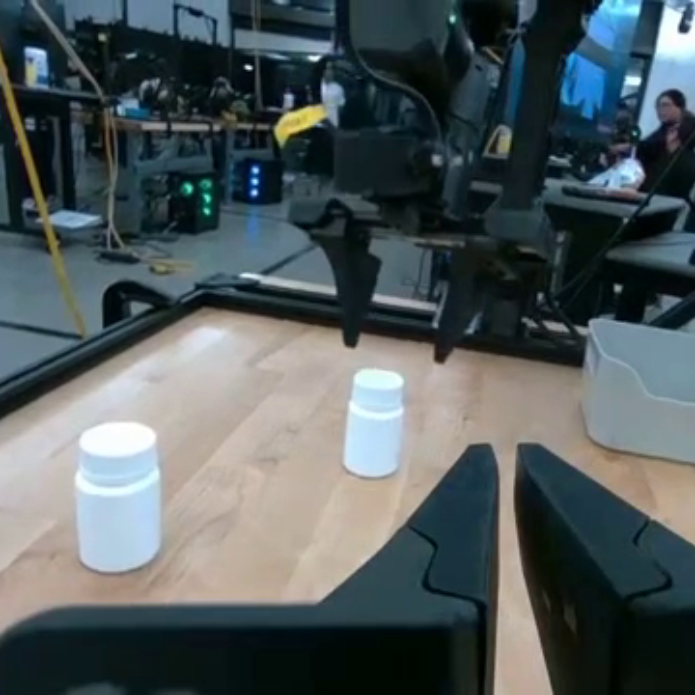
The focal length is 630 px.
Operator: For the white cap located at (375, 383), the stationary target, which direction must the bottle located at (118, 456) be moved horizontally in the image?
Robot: Right.
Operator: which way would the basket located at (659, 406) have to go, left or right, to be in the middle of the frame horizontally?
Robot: Left.
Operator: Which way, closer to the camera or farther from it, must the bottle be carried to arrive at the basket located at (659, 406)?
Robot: Farther.
